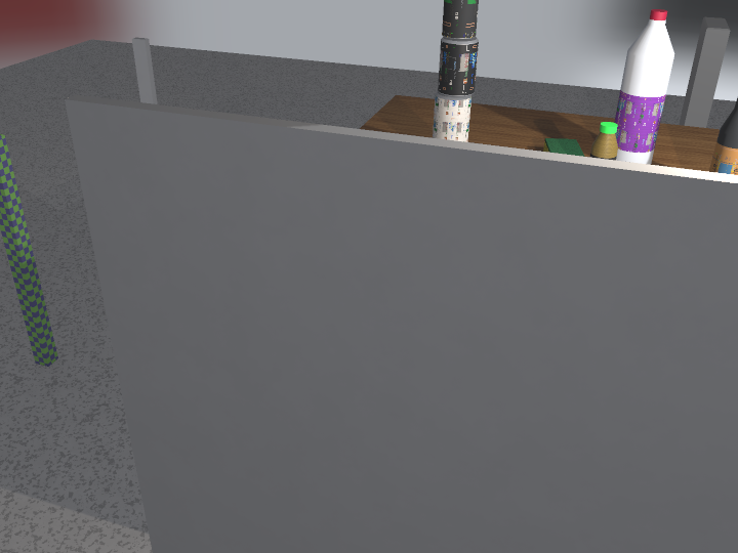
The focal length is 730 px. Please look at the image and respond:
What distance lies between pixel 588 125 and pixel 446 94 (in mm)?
491

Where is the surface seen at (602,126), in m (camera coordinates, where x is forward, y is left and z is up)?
(1.339, -0.426, 0.274)

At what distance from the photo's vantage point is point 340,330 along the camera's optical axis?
824mm

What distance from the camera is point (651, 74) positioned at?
1.42m

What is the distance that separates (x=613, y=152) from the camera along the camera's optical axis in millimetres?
1348

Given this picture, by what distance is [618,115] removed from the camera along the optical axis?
1.50m

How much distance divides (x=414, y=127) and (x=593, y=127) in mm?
432

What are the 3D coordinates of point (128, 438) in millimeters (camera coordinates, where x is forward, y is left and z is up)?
(2140, 702, -474)

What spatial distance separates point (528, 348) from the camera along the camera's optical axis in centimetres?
75.6

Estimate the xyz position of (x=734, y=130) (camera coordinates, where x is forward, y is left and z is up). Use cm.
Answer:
(130.2, -64.8, 25.9)

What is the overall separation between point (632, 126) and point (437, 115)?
39.4 centimetres

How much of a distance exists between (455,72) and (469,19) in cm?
10.0

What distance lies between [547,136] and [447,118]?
13.22 inches

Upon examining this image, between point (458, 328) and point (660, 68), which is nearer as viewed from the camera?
point (458, 328)

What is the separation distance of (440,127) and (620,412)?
0.88 metres

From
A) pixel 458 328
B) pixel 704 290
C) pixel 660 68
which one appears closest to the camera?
pixel 704 290

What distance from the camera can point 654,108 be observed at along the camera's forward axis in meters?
1.46

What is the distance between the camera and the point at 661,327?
0.70 m

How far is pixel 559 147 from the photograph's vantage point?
1.54 meters

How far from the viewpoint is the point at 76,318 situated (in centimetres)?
267.9

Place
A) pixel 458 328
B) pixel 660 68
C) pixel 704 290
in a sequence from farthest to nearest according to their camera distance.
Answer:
pixel 660 68 > pixel 458 328 > pixel 704 290

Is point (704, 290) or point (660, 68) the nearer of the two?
point (704, 290)
